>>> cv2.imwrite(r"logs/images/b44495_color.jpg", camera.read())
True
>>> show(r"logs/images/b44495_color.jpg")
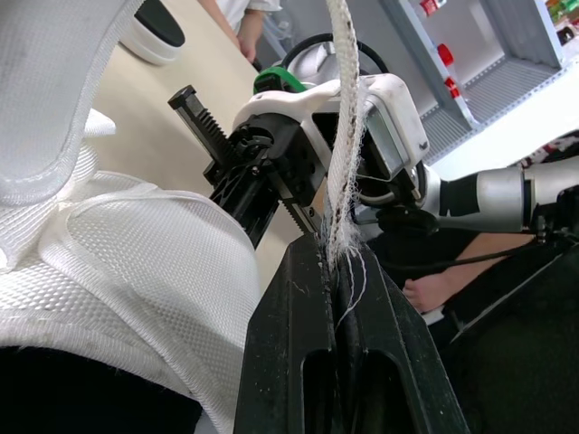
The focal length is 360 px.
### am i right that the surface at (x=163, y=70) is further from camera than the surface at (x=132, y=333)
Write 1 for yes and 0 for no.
1

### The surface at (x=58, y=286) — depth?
The surface at (x=58, y=286) sits 7.6 cm from the camera.

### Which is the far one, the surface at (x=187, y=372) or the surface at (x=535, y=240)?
Comparing the surface at (x=535, y=240) and the surface at (x=187, y=372), the more distant object is the surface at (x=535, y=240).

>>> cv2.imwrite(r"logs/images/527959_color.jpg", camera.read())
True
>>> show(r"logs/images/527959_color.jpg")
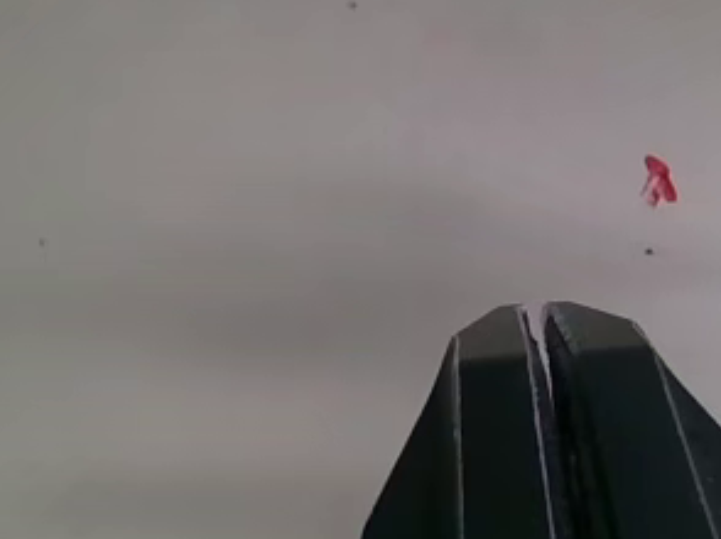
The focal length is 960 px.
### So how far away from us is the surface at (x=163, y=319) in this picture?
The image puts the surface at (x=163, y=319) at a depth of 17.1 cm.

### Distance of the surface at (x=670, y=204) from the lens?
In this image, the depth of the surface at (x=670, y=204) is roughly 22.3 cm.

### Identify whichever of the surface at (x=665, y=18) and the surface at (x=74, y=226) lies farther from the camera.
Of the surface at (x=665, y=18) and the surface at (x=74, y=226), the one sitting further away is the surface at (x=665, y=18).

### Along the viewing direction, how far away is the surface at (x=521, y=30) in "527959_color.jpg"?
The surface at (x=521, y=30) in "527959_color.jpg" appears at a camera distance of 22.1 cm.

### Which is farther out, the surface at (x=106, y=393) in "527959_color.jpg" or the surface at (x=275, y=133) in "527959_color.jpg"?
Between the surface at (x=275, y=133) in "527959_color.jpg" and the surface at (x=106, y=393) in "527959_color.jpg", the one that lies farther from the camera is the surface at (x=275, y=133) in "527959_color.jpg".

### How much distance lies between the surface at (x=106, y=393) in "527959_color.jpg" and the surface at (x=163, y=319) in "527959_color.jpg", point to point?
A straight line from the surface at (x=106, y=393) in "527959_color.jpg" to the surface at (x=163, y=319) in "527959_color.jpg" would be 1.6 cm long.

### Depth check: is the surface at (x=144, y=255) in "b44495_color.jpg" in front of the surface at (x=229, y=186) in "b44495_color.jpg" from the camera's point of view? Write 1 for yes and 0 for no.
1

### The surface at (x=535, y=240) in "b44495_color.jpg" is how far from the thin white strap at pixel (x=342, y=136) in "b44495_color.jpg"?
The real-world distance between the thin white strap at pixel (x=342, y=136) in "b44495_color.jpg" and the surface at (x=535, y=240) in "b44495_color.jpg" is approximately 32.9 cm.

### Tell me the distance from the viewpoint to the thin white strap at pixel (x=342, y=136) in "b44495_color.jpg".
Judging by eye, the thin white strap at pixel (x=342, y=136) in "b44495_color.jpg" is 7.4 cm from the camera.

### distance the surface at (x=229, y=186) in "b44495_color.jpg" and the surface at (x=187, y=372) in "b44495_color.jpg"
As the crow flies, the surface at (x=229, y=186) in "b44495_color.jpg" to the surface at (x=187, y=372) in "b44495_color.jpg" is 11.2 cm.

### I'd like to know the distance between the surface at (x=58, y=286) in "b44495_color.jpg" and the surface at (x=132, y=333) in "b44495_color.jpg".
The direct distance between the surface at (x=58, y=286) in "b44495_color.jpg" and the surface at (x=132, y=333) in "b44495_color.jpg" works out to 1.9 cm.

